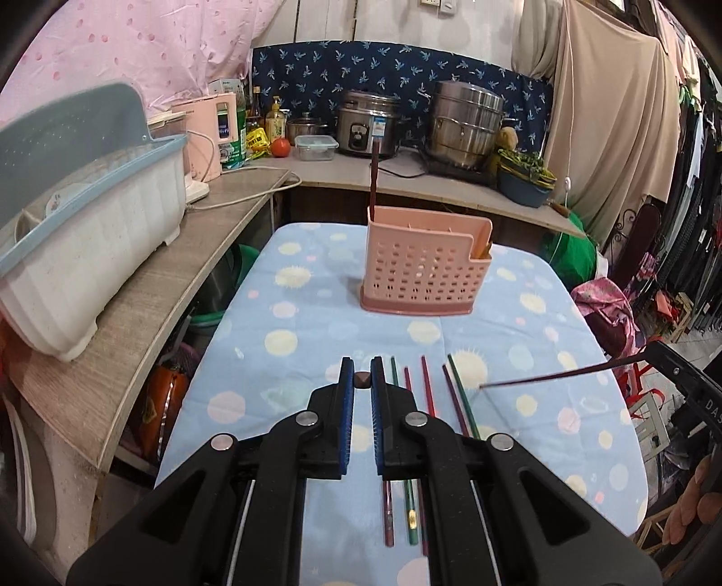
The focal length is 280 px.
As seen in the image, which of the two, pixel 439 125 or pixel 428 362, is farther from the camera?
pixel 439 125

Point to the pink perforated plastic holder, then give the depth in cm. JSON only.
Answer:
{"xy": [424, 275], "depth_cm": 38.3}

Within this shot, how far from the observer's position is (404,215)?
15.31 inches

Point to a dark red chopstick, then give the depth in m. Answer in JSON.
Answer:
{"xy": [548, 377], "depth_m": 0.343}

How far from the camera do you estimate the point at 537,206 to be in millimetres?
867

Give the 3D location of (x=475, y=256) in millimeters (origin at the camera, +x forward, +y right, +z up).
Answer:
(421, 184, 58)

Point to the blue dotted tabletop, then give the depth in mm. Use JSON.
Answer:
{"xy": [316, 325], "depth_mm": 398}

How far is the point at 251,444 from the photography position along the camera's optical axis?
6.6 cm

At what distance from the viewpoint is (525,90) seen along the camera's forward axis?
2.874ft

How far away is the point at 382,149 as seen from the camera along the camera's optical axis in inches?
38.31

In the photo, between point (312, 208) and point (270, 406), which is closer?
point (270, 406)

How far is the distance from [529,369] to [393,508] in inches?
11.09

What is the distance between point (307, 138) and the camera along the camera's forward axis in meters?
0.920

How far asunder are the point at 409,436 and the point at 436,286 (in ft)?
1.126

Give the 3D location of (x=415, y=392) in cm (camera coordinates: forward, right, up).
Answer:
(32.5, 6.7, -12.5)

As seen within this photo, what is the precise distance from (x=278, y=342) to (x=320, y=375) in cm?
7.9

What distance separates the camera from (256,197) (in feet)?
1.859

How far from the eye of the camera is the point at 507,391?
0.327 meters

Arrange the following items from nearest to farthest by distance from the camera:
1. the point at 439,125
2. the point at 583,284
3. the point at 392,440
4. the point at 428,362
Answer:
1. the point at 392,440
2. the point at 428,362
3. the point at 439,125
4. the point at 583,284

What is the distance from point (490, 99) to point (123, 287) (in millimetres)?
1125
